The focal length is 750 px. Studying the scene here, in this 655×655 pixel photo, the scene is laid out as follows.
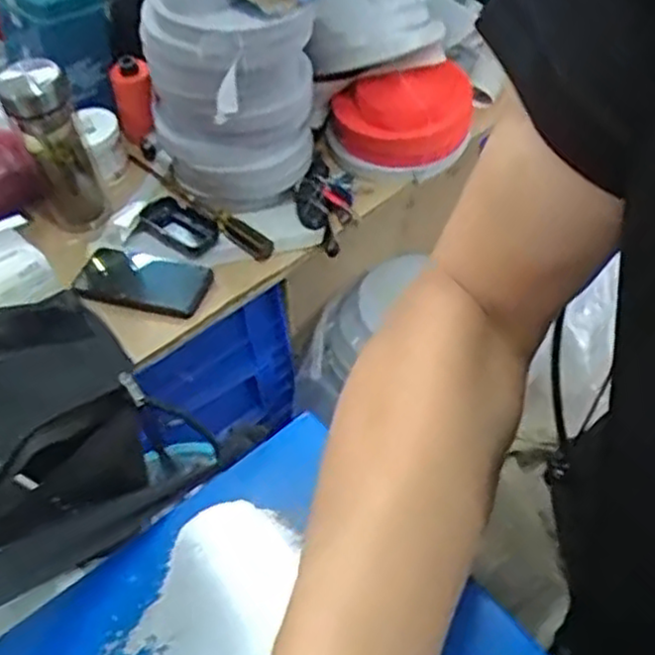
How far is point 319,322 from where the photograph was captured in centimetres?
112.7

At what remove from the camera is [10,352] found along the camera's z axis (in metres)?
0.487

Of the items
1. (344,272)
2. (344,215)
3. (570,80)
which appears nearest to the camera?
(570,80)

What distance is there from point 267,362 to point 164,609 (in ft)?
2.417

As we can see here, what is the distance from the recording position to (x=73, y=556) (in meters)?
0.365

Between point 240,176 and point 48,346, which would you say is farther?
point 240,176

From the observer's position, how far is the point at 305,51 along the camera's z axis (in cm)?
94.0

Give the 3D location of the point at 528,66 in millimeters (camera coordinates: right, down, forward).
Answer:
(82, -106, 303)

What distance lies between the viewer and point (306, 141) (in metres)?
0.998

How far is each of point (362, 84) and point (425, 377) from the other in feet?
2.525

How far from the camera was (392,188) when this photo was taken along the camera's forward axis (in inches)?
39.92

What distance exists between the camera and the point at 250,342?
1.052 m

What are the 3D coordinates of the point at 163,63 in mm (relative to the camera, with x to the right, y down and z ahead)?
(-194, -314, 897)

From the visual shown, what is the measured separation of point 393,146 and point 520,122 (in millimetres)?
675

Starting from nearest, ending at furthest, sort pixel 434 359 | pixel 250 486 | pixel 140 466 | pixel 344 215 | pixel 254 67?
pixel 434 359
pixel 250 486
pixel 140 466
pixel 254 67
pixel 344 215

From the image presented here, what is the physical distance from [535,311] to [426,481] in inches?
4.41

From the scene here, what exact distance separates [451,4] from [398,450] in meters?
0.986

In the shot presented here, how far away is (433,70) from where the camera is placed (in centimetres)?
100.8

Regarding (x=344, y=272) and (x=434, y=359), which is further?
(x=344, y=272)

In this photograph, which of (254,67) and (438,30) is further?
(438,30)

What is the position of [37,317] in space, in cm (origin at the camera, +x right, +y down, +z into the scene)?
(-19.6, -0.7, 51.2)

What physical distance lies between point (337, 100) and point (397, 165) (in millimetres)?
138

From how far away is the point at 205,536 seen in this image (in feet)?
1.275
